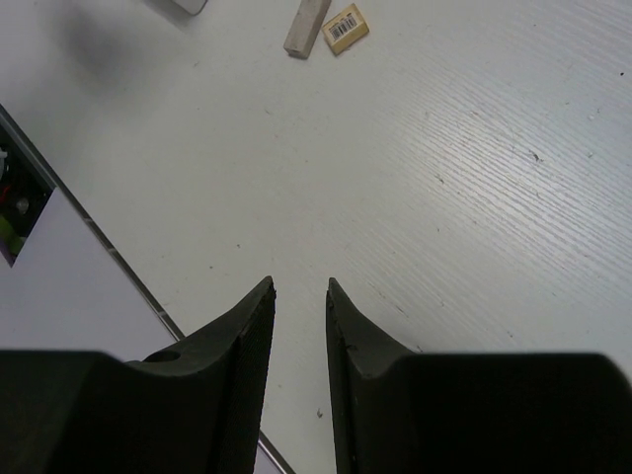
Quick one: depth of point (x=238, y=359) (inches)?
~3 in
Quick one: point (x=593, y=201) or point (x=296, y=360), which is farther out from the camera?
point (x=296, y=360)
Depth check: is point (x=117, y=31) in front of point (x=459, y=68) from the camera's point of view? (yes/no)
no
